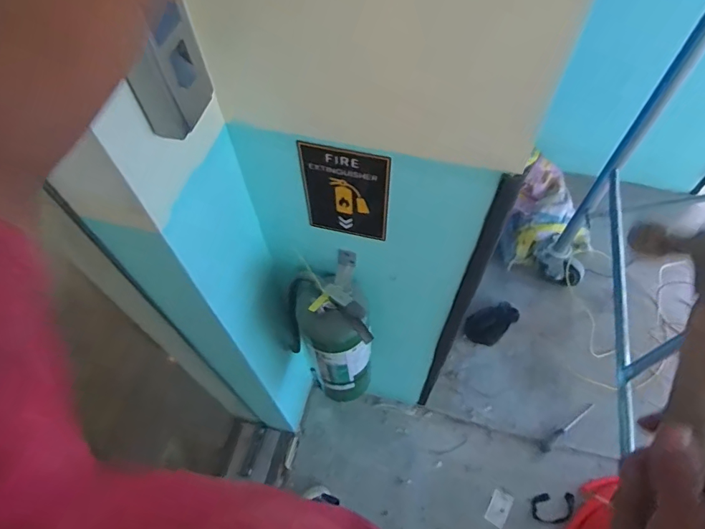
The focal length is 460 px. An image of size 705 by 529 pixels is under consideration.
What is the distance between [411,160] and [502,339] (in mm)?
733

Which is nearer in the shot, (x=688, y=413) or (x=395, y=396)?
(x=688, y=413)

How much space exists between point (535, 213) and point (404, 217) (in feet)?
2.214

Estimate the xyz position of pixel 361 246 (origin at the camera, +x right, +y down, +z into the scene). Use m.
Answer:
(0.025, -0.051, 1.293)

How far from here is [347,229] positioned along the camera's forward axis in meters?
0.723

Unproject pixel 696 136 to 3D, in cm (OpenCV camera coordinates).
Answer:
(112.8, -42.0, 151.5)

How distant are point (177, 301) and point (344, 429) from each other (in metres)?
0.746

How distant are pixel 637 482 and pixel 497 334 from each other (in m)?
1.283

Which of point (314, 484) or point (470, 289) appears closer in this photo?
point (470, 289)

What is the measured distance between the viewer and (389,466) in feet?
4.505

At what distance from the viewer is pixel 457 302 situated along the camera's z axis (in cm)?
83.1

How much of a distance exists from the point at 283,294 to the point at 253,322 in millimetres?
79

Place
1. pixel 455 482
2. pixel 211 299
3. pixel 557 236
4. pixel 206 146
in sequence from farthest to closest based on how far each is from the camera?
pixel 557 236, pixel 455 482, pixel 211 299, pixel 206 146

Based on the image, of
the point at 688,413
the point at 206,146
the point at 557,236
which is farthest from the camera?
the point at 557,236

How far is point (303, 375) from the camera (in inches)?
53.98

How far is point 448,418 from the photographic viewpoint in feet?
4.678

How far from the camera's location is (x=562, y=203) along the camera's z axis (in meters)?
1.666

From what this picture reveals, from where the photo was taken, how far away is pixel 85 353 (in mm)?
1438

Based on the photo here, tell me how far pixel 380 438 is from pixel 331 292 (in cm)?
81.4

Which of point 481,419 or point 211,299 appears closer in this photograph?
point 211,299

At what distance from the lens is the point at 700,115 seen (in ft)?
4.835

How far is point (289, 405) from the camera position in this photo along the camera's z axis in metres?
1.315

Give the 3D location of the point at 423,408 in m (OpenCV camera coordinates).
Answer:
(0.220, 0.449, 1.435)
